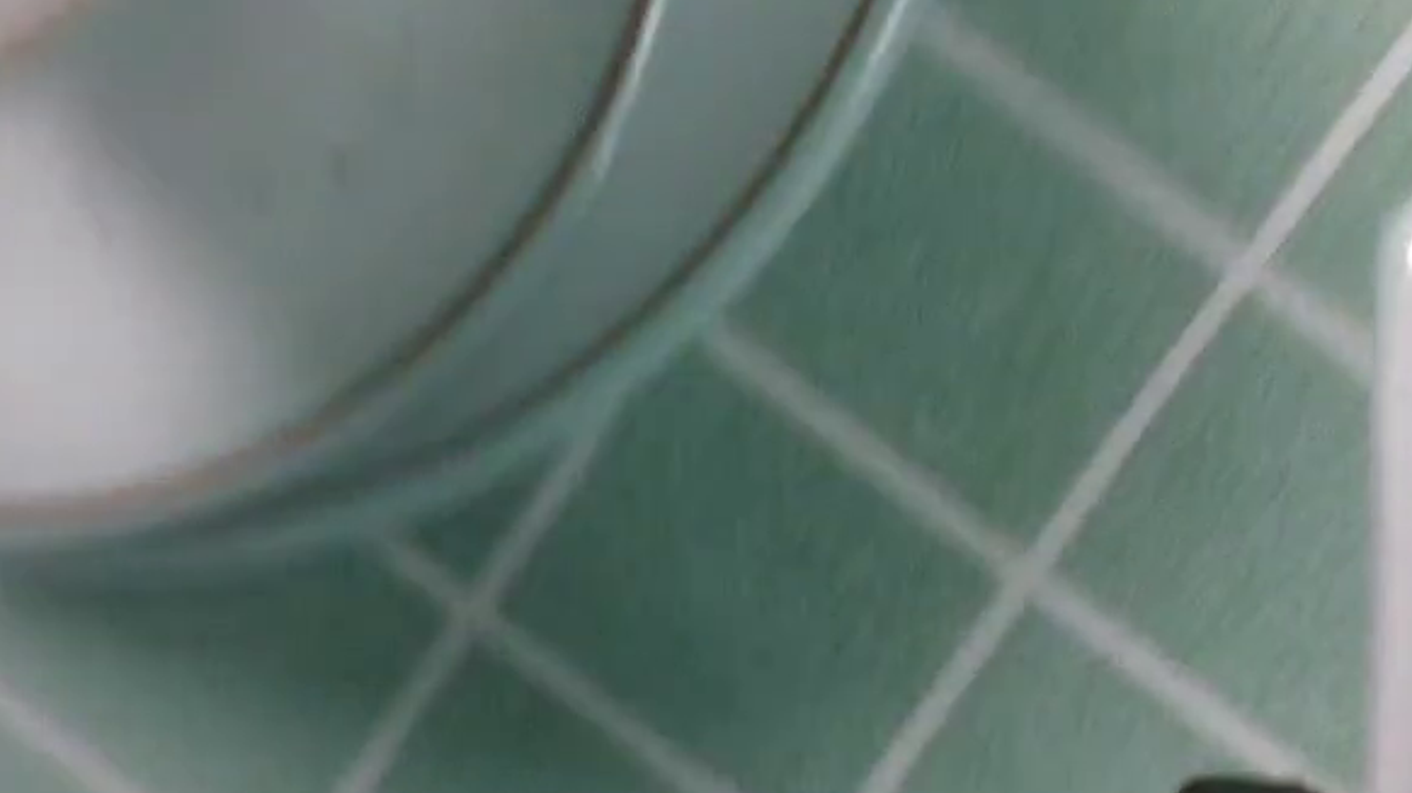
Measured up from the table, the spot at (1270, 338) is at 0.0 centimeters.
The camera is 24.0 centimeters above the table.
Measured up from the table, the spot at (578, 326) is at 2.0 centimeters.
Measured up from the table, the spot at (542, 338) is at 2.0 centimeters.
